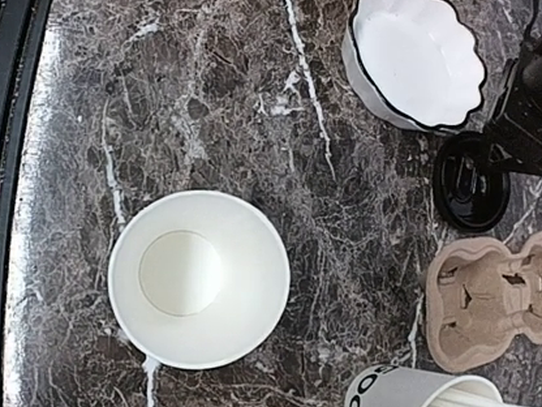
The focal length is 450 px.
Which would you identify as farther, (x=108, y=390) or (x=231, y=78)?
(x=231, y=78)

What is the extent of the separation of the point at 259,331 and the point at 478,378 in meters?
0.149

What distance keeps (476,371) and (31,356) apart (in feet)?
1.274

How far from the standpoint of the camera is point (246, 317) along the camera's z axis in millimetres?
219

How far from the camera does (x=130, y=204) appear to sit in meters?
0.307

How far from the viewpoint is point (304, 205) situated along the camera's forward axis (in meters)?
0.345

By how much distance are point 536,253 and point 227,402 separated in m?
0.335

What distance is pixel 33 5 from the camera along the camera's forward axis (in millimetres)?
303

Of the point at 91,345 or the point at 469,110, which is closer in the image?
the point at 91,345

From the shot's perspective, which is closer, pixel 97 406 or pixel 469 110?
pixel 97 406

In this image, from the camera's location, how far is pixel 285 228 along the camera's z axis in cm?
33.9

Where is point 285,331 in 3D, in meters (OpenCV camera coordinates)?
(0.013, 0.097, 0.329)

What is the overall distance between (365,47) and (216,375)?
0.295m

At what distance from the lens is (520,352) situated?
399 millimetres

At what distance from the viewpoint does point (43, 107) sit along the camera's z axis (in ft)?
0.972

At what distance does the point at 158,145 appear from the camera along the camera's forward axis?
31.8 cm

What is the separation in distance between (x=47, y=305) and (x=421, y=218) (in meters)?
0.310

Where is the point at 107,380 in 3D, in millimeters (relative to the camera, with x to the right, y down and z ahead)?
(-115, 126, 286)

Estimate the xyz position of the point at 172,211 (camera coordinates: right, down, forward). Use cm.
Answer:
(-4.8, 0.4, 21.2)

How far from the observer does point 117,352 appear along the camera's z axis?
0.291 m

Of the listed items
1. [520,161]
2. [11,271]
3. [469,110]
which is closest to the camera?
[11,271]

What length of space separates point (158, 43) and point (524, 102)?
28.1 cm

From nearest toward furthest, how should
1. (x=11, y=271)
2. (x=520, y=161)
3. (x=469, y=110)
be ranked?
(x=11, y=271) < (x=520, y=161) < (x=469, y=110)
